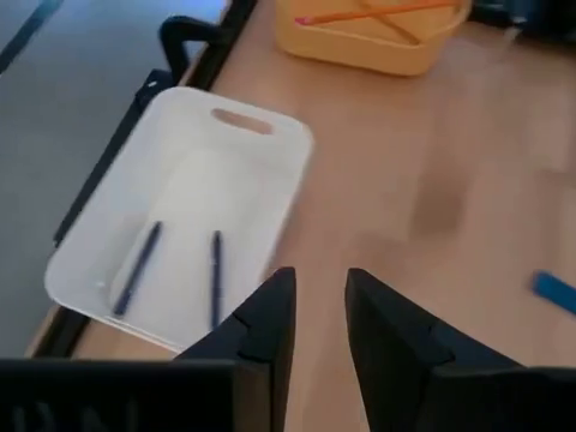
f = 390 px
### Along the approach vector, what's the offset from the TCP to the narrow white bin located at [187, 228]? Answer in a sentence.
The along-axis distance from the fingertips to the narrow white bin located at [187, 228] works out to 0.239 m.

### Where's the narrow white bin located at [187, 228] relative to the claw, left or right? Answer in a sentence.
The lateral correction needed for the narrow white bin located at [187, 228] is to the left.

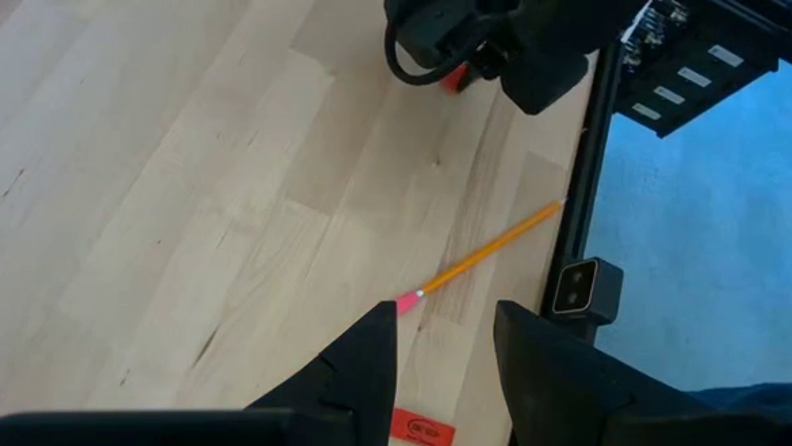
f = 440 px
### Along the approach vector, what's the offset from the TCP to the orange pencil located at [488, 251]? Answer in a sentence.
The along-axis distance from the fingertips to the orange pencil located at [488, 251] works out to 0.252 m.

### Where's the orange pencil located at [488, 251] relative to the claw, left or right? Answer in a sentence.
The lateral correction needed for the orange pencil located at [488, 251] is to the right.

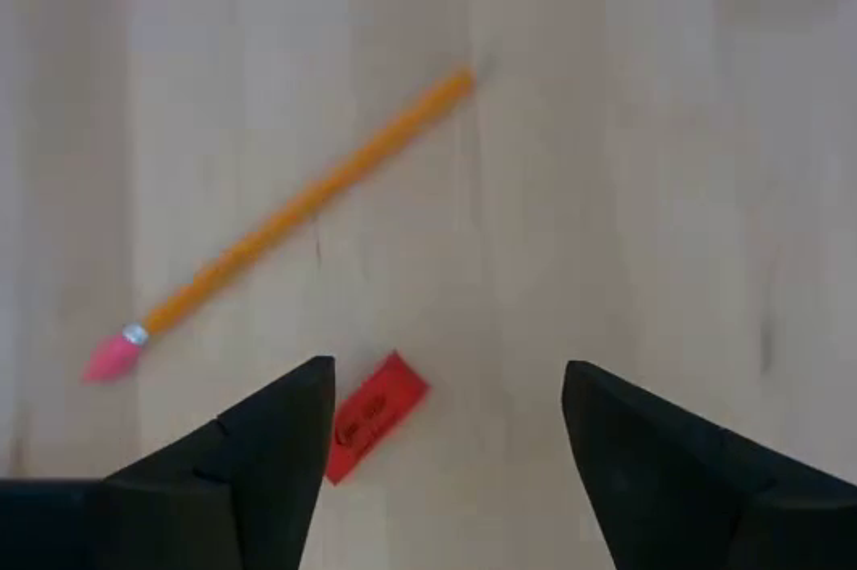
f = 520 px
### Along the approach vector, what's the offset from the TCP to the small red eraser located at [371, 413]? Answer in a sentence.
The along-axis distance from the fingertips to the small red eraser located at [371, 413] works out to 0.070 m.

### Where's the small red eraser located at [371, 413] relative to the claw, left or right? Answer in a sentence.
The lateral correction needed for the small red eraser located at [371, 413] is to the left.

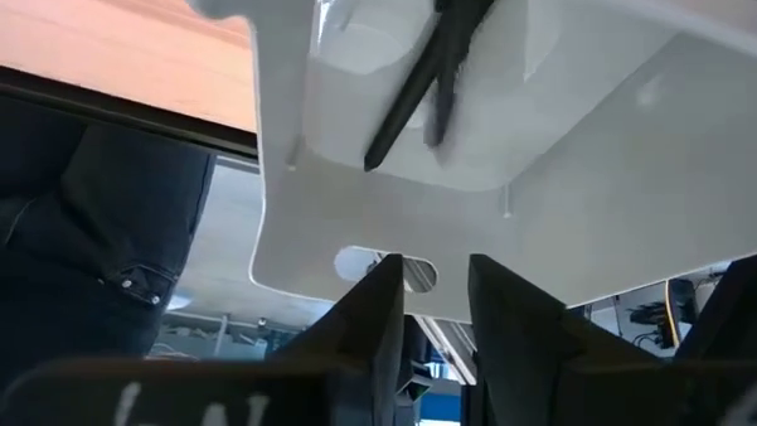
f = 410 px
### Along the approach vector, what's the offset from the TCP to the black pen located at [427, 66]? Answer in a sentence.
The along-axis distance from the fingertips to the black pen located at [427, 66] works out to 0.073 m.

